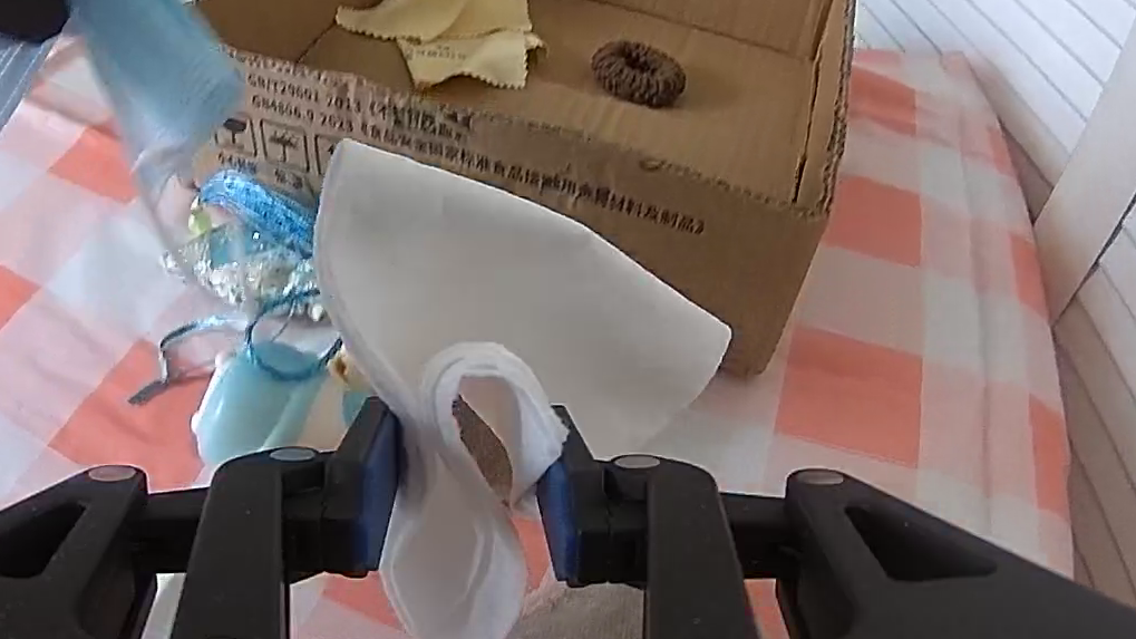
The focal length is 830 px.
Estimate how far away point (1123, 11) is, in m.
0.334
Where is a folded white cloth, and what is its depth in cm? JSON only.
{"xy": [496, 291], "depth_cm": 13.9}
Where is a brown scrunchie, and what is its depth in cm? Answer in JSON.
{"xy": [641, 74], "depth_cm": 38.1}
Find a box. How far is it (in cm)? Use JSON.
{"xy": [719, 213], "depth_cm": 24.2}
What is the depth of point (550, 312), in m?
0.143
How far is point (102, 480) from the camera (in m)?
0.094
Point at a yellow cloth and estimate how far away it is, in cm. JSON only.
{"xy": [452, 23], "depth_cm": 41.9}
